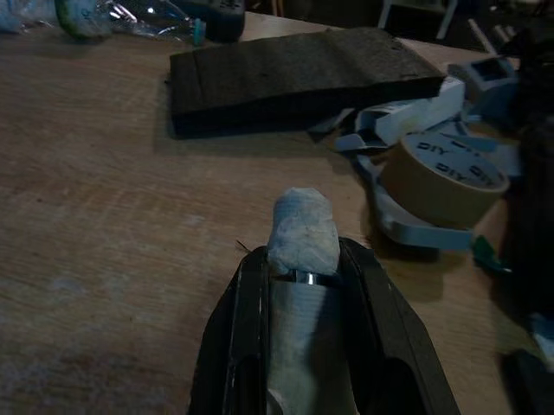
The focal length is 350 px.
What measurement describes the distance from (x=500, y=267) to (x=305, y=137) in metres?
0.170

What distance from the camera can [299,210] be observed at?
0.105 m

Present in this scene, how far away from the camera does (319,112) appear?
0.285 m

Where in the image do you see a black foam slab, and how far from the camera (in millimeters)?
(294, 77), 292 millimeters

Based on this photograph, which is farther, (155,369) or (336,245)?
(155,369)

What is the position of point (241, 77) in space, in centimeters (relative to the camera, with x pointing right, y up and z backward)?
(-3.1, 10.8, -30.1)

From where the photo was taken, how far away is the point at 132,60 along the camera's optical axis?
15.09 inches

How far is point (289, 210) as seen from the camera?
4.16 inches

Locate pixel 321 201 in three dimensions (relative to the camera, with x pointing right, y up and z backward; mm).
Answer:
(14, 0, -110)

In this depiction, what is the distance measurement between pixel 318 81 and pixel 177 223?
161 mm

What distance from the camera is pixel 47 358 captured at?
0.150 meters

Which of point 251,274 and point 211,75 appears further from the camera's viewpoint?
point 211,75

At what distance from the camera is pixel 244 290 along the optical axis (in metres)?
0.082

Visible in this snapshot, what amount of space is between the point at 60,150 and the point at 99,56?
176mm

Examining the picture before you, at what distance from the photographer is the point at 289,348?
82 millimetres

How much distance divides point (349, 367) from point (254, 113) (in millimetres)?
221

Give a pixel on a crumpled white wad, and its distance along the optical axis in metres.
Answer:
(302, 232), 0.099 metres

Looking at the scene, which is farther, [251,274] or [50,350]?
[50,350]

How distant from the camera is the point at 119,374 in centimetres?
14.8
